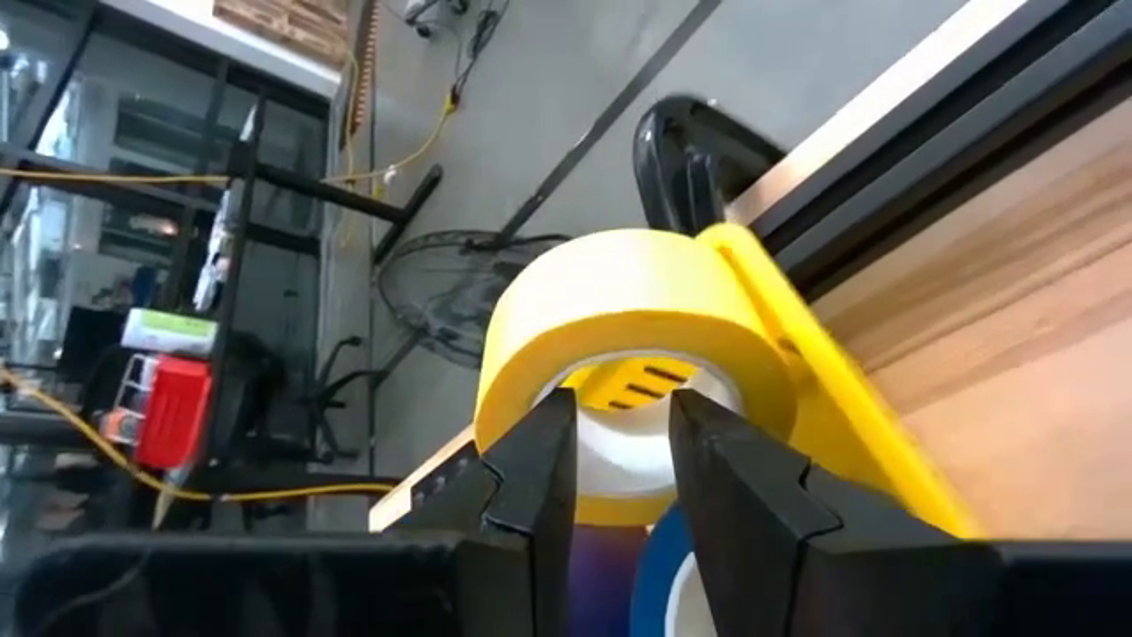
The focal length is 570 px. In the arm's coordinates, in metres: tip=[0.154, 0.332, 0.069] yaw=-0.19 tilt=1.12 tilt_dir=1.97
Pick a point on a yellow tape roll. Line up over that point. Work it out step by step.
Yellow tape roll: pixel (619, 328)
Where the gripper would land: (622, 422)
Offset right in the picture: about 0.017 m
Offset up in the picture: about 0.009 m
Picture right, in the arm's axes = (cos(yaw), sin(yaw)) = (cos(-0.19), sin(-0.19)) = (0.982, -0.189)
Picture up, in the arm's axes = (-sin(yaw), cos(yaw)) = (0.189, 0.982)
Move = offset right * picture right + offset up * picture up = 0.017 * (0.982, -0.189) + 0.009 * (0.189, 0.982) = (0.018, 0.006) m
Target = tip + move = (0.154, 0.332) + (0.018, 0.006) = (0.172, 0.338) m
Distance to move = sqrt(0.018^2 + 0.006^2) = 0.019 m
Lined up to begin with (within 0.02 m)? 0.019 < 0.02, so yes
